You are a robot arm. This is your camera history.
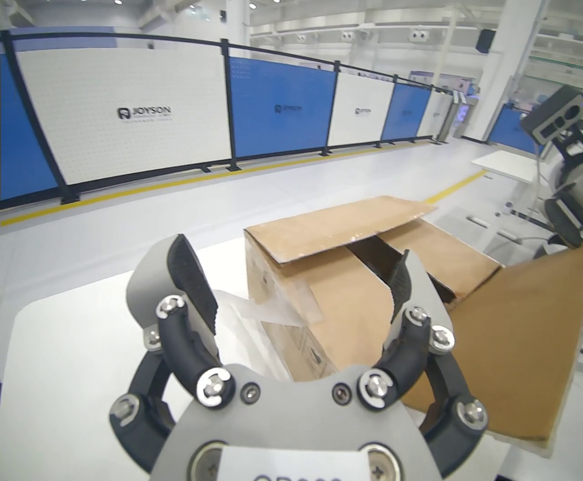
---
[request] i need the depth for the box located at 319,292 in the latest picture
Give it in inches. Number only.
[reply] 9.3
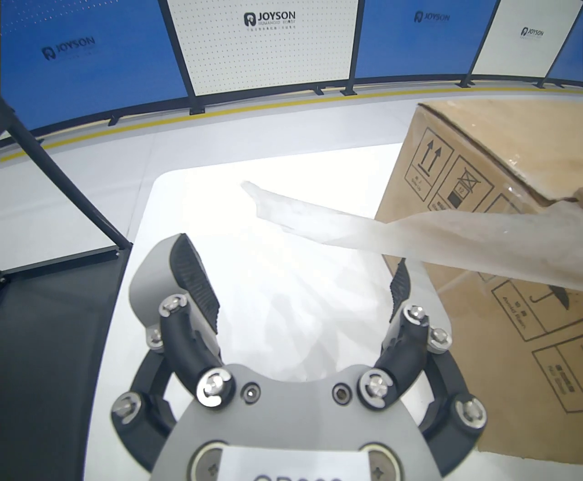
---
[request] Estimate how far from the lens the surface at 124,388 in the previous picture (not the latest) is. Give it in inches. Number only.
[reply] 11.0
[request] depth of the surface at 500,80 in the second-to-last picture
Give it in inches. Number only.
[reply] 176.0
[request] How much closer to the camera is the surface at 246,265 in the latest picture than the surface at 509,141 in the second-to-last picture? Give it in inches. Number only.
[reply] 191.2
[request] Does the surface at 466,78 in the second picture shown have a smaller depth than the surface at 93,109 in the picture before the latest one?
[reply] no
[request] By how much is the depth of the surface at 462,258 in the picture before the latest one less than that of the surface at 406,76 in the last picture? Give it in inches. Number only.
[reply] 75.1
